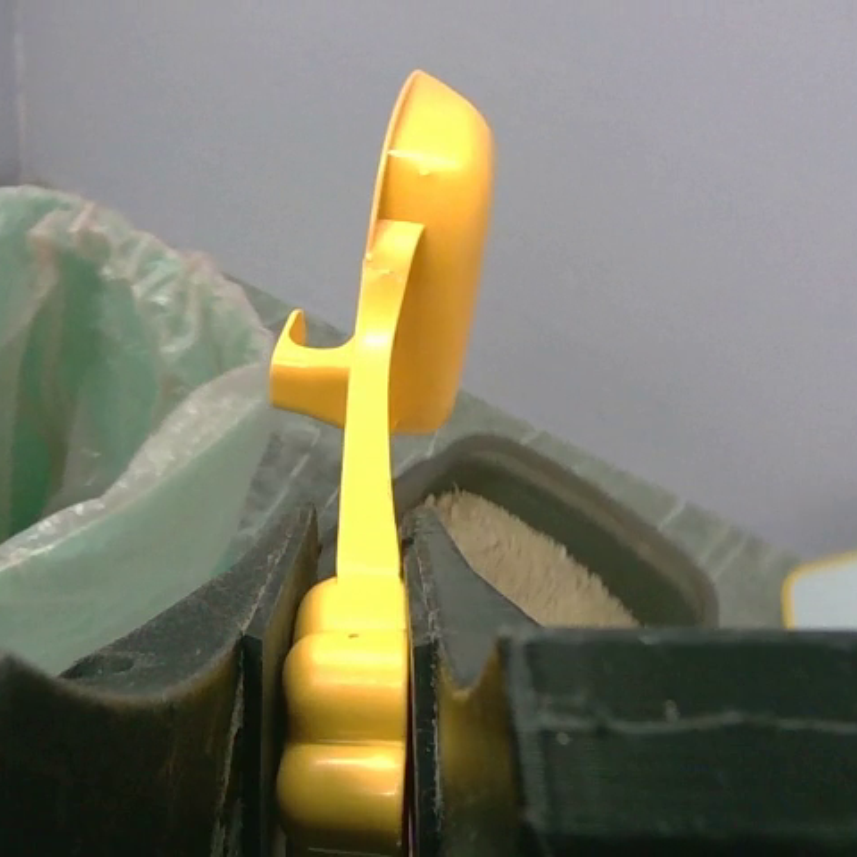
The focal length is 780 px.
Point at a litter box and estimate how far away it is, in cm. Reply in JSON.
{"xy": [488, 468], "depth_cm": 61.5}
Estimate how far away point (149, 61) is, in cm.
72.8
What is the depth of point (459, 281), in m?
0.20
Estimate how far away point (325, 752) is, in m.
0.09
